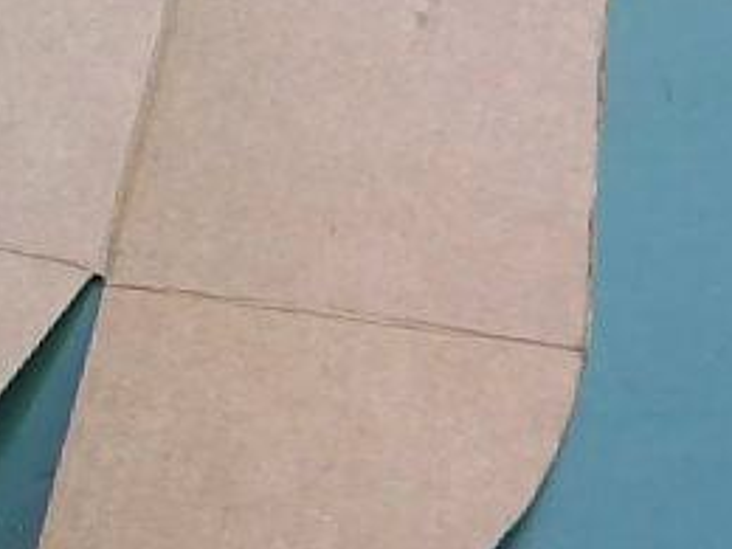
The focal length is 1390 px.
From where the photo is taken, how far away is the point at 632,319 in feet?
0.958

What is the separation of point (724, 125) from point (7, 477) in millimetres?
177

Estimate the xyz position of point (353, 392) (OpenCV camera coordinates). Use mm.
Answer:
(-3, 24, 277)

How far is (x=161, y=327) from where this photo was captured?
281 millimetres

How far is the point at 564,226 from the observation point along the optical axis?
0.301 m

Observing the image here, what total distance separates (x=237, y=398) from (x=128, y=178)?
0.058 meters

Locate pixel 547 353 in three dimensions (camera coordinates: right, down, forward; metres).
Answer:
(0.037, 0.016, 0.285)

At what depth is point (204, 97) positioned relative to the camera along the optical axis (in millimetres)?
312

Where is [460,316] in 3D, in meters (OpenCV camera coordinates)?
(0.019, 0.009, 0.288)

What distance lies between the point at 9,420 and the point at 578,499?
112mm

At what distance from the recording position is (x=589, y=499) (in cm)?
27.0

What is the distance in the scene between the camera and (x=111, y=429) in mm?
268

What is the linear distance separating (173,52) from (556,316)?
10.6 centimetres

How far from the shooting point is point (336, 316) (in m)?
0.286

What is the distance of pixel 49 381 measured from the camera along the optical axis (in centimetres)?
27.4

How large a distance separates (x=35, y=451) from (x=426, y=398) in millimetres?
77

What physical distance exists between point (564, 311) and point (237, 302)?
2.68 inches

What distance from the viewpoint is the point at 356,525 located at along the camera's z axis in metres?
0.262
